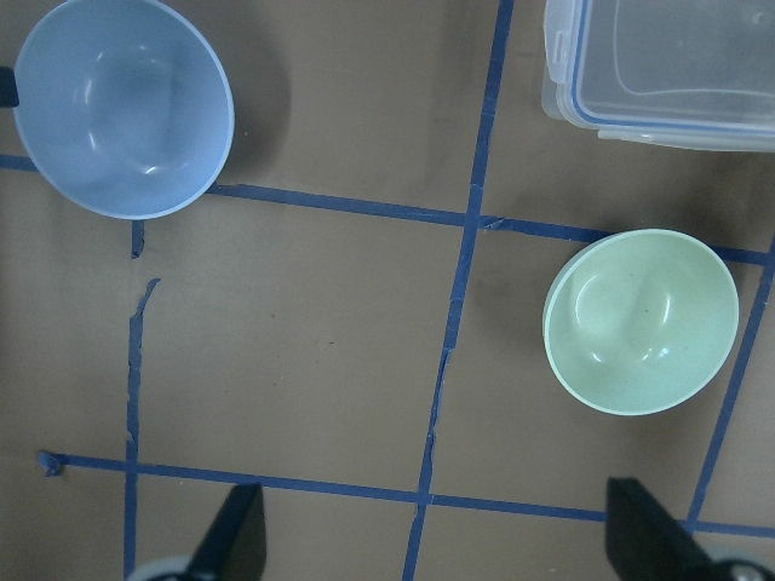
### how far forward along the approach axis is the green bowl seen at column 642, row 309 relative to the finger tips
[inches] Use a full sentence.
In the pointing direction, the distance still to close between the jaws and the green bowl seen at column 642, row 309 is 11.1 in.

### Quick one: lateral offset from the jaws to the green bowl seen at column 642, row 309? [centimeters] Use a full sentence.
The left/right displacement of the green bowl seen at column 642, row 309 relative to the tool tip is 18.3 cm right.

